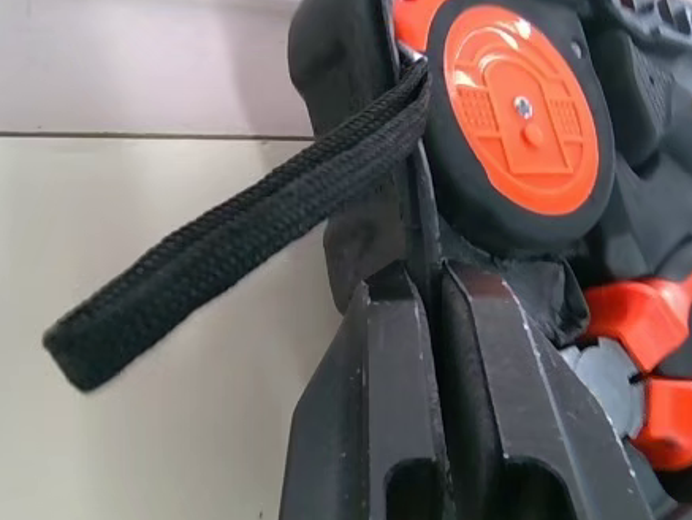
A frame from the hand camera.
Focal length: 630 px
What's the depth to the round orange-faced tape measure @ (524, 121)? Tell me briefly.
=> Maybe 4.9 inches.
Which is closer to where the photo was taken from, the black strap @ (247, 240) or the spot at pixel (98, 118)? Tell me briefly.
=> The black strap @ (247, 240) is closer.
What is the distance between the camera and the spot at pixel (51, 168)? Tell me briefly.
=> Roughly 4.6 inches from the viewpoint.
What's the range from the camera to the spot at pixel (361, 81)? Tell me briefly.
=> I'd say 4.0 inches.
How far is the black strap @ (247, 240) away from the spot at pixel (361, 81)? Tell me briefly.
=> 1.7 inches
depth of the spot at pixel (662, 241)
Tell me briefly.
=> Looks like 5.8 inches.
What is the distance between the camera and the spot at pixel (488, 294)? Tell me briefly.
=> Roughly 3.1 inches from the viewpoint.
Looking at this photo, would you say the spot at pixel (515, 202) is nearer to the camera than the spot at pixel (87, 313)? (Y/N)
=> N
